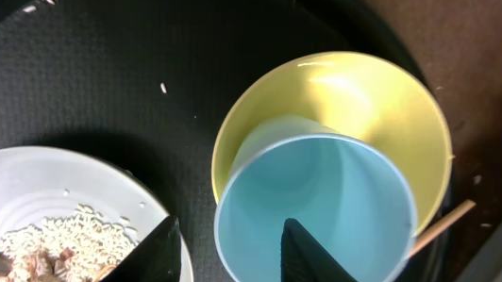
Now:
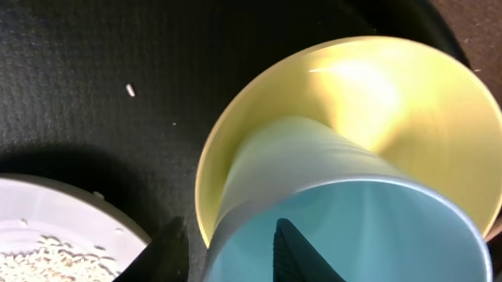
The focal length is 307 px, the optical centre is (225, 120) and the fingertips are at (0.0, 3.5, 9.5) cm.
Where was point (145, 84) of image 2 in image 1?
[175, 84]
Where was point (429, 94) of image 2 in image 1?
[393, 102]
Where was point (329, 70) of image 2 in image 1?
[320, 81]
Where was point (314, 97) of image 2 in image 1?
[307, 101]
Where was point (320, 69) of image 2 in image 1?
[313, 79]
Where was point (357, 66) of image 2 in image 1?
[339, 77]
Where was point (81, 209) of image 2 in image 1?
[114, 182]
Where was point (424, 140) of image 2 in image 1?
[392, 139]
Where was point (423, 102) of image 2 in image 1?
[389, 108]
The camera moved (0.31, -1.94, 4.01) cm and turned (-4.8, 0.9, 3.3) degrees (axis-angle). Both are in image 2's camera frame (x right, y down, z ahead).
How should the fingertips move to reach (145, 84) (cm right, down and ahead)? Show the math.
In image 1: (175, 84)
Lens distortion: small
Corrected for the turn = (175, 84) rotated by (4.8, -0.9, -3.3) degrees = (167, 61)
Shift in y = 61 − 84 = -23 px
Pixels from centre = 61 − 120 = -59 px
Depth = (focal length × move down − pixels from centre × move ahead) / shift = (307 × (-1.94) − (-59) × 4.01) / (-23) = (-595.58 − (-236.59)) / (-23) = -358.99 / (-23) = 15.6 cm
Right of the camera = (x − centre x) × depth / focal length = (145 − 225) × 15.6 / 307 = -4.1 cm
Down from the camera = (y − centre y) × depth / focal length = (84 − 120) × 15.6 / 307 = -1.8 cm
From the fingertips = (right, down, depth) − fingertips = (-4.1, -1.8, 15.6) − (0.0, 3.5, 9.5) = (-4.1, -5.3, 6.1) cm
Between the fingers? no
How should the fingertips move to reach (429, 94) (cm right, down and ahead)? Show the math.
In image 1: (393, 102)
Lens distortion: small
Corrected for the turn = (393, 102) rotated by (4.8, -0.9, -3.3) degrees = (386, 67)
Shift in x = 386 − 429 = -43 px
Pixels from centre = 386 − 225 = 161 px
Depth = (focal length × move right − pixels from centre × move ahead) / shift = (307 × 0.31 − 161 × 4.01) / (-43) = (95.17 − 645.61) / (-43) = -550.44 / (-43) = 12.8 cm
Right of the camera = (x − centre x) × depth / focal length = (429 − 225) × 12.8 / 307 = 8.5 cm
Down from the camera = (y − centre y) × depth / focal length = (94 − 120) × 12.8 / 307 = -1.1 cm
From the fingertips = (right, down, depth) − fingertips = (8.5, -1.1, 12.8) − (0.0, 3.5, 9.5) = (8.5, -4.6, 3.3) cm
Between the fingers? no
